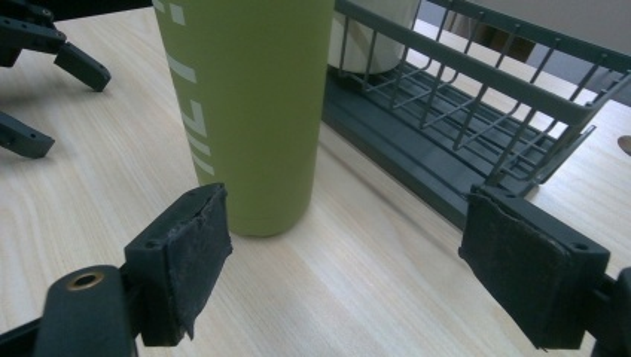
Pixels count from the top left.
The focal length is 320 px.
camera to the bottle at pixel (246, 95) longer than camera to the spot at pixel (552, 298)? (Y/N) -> Y
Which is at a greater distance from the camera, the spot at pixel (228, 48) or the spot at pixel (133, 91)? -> spot at pixel (133, 91)
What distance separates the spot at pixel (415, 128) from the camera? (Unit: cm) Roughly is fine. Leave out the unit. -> 25
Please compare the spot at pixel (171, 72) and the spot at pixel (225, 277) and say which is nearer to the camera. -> spot at pixel (171, 72)
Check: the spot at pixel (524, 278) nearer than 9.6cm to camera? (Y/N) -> Y
